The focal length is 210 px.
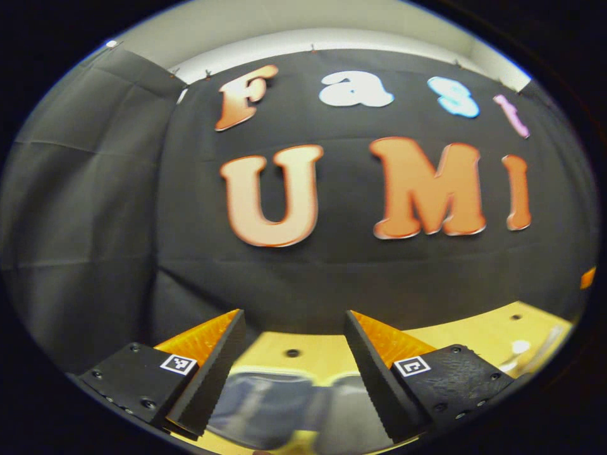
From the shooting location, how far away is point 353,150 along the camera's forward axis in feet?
1.743

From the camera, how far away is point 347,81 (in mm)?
513

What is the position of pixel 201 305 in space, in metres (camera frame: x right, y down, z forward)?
(-0.400, 0.349, 0.669)

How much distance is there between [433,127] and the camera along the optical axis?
0.480 metres

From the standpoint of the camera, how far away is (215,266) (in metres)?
0.647

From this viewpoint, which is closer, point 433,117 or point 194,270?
point 433,117

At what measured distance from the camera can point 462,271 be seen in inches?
20.43

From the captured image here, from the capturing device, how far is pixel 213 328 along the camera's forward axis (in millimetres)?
105

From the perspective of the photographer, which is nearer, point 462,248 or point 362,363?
point 362,363

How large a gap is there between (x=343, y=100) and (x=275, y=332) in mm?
949

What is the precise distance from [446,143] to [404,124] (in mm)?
156

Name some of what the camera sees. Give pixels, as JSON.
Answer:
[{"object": "suitcase", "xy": [296, 405]}]

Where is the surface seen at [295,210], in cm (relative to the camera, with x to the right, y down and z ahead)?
(-2.2, -5.4, 57.2)

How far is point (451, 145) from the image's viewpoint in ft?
1.526

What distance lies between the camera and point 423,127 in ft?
1.593

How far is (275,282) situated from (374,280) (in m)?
0.313

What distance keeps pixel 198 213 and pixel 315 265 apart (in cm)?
44.9
